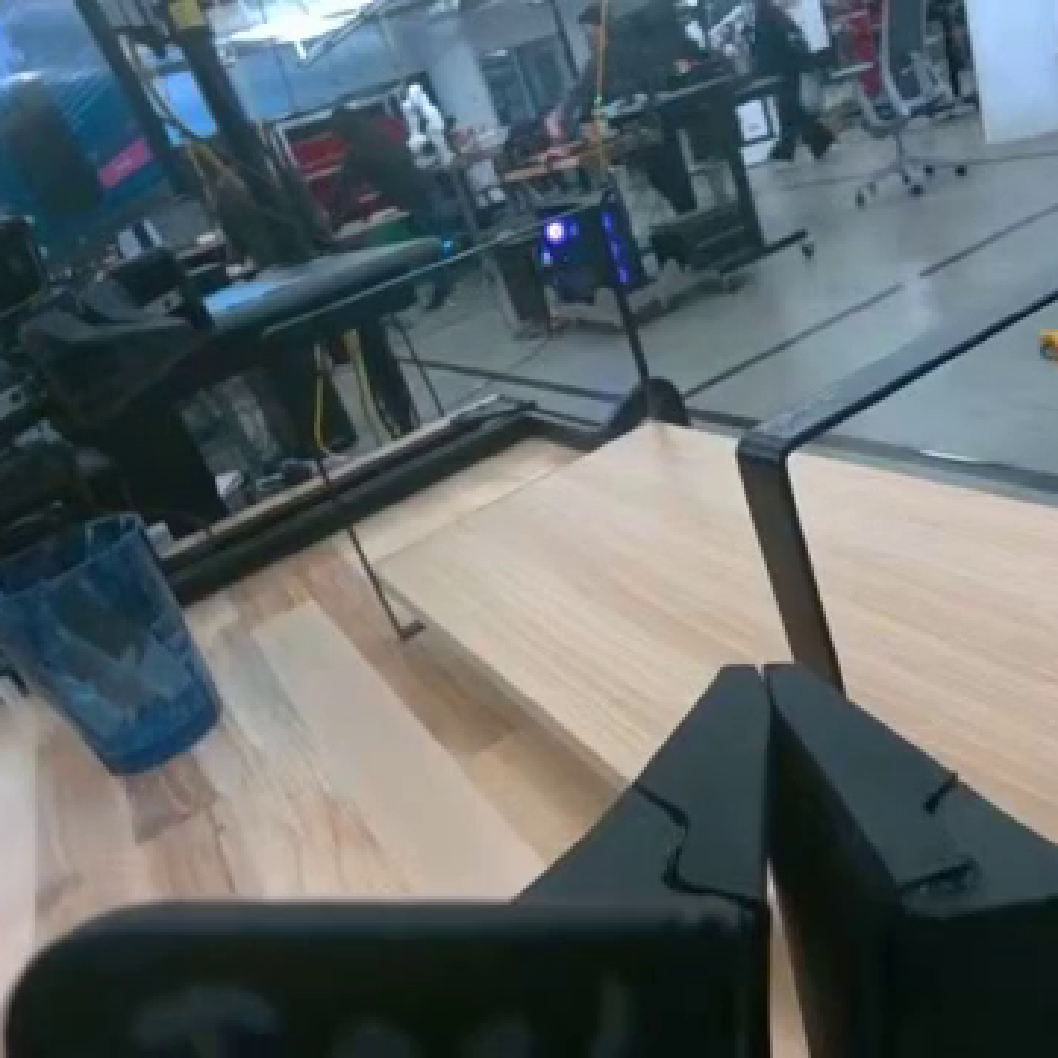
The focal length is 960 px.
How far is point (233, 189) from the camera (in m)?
1.422
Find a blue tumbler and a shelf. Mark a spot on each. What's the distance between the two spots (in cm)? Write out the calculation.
Blue tumbler: pixel (95, 642), depth ≈ 46.1 cm
Shelf: pixel (959, 636), depth ≈ 32.4 cm
Offset across the image ≈ 37.7 cm
Depth offset = 46.1 - 32.4 = 13.7 cm
Total distance = √(offset across the image² + depth offset²) = √(37.7² + 13.7²) = 40.1 cm
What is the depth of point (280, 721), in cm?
49.7
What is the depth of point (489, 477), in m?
0.757
